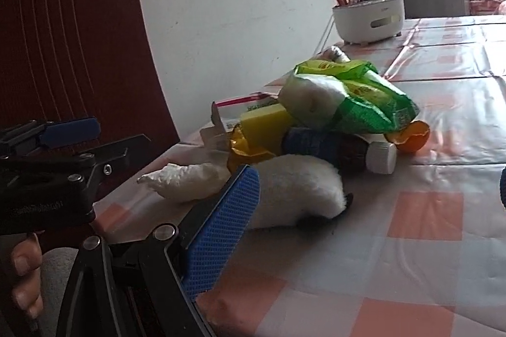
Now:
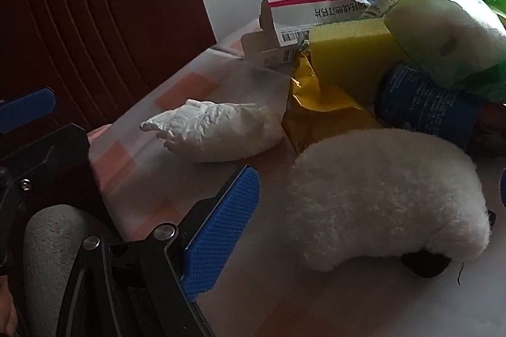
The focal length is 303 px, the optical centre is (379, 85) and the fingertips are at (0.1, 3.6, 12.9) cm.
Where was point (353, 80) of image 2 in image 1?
[267, 138]
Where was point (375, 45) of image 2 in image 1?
[277, 117]
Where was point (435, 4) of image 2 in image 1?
[299, 83]
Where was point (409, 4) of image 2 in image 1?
[287, 87]
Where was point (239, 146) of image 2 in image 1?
[203, 187]
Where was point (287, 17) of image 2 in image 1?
[229, 113]
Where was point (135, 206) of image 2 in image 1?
[133, 233]
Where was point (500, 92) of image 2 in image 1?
[347, 125]
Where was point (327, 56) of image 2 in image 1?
[251, 126]
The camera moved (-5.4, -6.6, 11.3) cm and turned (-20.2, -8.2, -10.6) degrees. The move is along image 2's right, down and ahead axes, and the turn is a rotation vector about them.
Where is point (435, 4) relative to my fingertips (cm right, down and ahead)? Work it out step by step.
Match in image 1: (299, 83)
Lens distortion: too large to triangulate
Depth ≈ 15.2 cm
Right of the camera ≈ 3.0 cm
Down from the camera ≈ -4.2 cm
Offset = (right, down, depth) - fingertips = (3.0, -4.2, 15.2) - (0.1, 3.6, 12.9) = (2.9, -7.8, 2.3) cm
If I closed now, would that point be between the fingertips? no
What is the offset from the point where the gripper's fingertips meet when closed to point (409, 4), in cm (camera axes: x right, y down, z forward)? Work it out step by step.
Match in image 1: (287, 87)
Lens distortion: too large to triangulate
Depth ≈ 16.1 cm
Right of the camera = (x - centre x) · depth / focal length = (409 - 379) · 16.1 / 303 = 1.6 cm
Down from the camera = (y - centre y) · depth / focal length = (4 - 85) · 16.1 / 303 = -4.3 cm
Offset = (right, down, depth) - fingertips = (1.6, -4.3, 16.1) - (0.1, 3.6, 12.9) = (1.5, -7.9, 3.2) cm
If I closed now, would that point be between the fingertips? no
